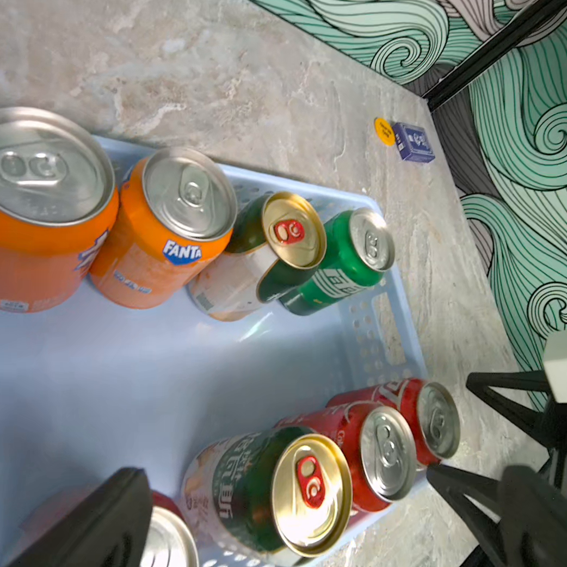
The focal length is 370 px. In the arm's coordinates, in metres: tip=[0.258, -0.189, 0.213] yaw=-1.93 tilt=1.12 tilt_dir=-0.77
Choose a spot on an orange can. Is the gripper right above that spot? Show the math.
Orange can: pixel (27, 174)
Where the gripper would land: (123, 488)
Error right in the image ≈ -0.092 m
Error up in the image ≈ 0.109 m
Image right, in the arm's axes = (cos(yaw), sin(yaw)) = (cos(-1.93), sin(-1.93)) = (-0.352, -0.936)
Image up, in the arm's axes = (-sin(yaw), cos(yaw)) = (0.936, -0.352)
Move = error right × image right + error up × image up = -0.092 × (-0.352, -0.936) + 0.109 × (0.936, -0.352) = (0.134, 0.048) m
Goal = tip + move = (0.258, -0.189) + (0.134, 0.048) = (0.392, -0.141) m
Length of the move = √(0.134² + 0.048²) = 0.142 m
Lined up (within 0.02 m)? 0.142 ≥ 0.02, so no
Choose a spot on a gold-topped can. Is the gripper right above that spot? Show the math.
Gold-topped can: pixel (266, 485)
Where the gripper would land: (123, 488)
Error right in the image ≈ 0.039 m
Error up in the image ≈ 0.001 m
Image right, in the arm's axes = (cos(yaw), sin(yaw)) = (cos(-1.93), sin(-1.93)) = (-0.352, -0.936)
Image up, in the arm's axes = (-sin(yaw), cos(yaw)) = (0.936, -0.352)
Move = error right × image right + error up × image up = 0.039 × (-0.352, -0.936) + 0.001 × (0.936, -0.352) = (-0.013, -0.037) m
Goal = tip + move = (0.258, -0.189) + (-0.013, -0.037) = (0.245, -0.226) m
Length of the move = √((-0.013)² + (-0.037)²) = 0.039 m
Lined up (within 0.02 m)? 0.039 ≥ 0.02, so no
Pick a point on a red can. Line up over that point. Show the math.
Red can: pixel (368, 428)
Where the gripper would land: (123, 488)
Error right in the image ≈ 0.113 m
Error up in the image ≈ 0.032 m
Image right, in the arm's axes = (cos(yaw), sin(yaw)) = (cos(-1.93), sin(-1.93)) = (-0.352, -0.936)
Image up, in the arm's axes = (-sin(yaw), cos(yaw)) = (0.936, -0.352)
Move = error right × image right + error up × image up = 0.113 × (-0.352, -0.936) + 0.032 × (0.936, -0.352) = (-0.010, -0.117) m
Goal = tip + move = (0.258, -0.189) + (-0.010, -0.117) = (0.248, -0.306) m
Length of the move = √((-0.010)² + (-0.117)²) = 0.117 m
Already lined up (within 0.02 m)? 0.117 ≥ 0.02, so no
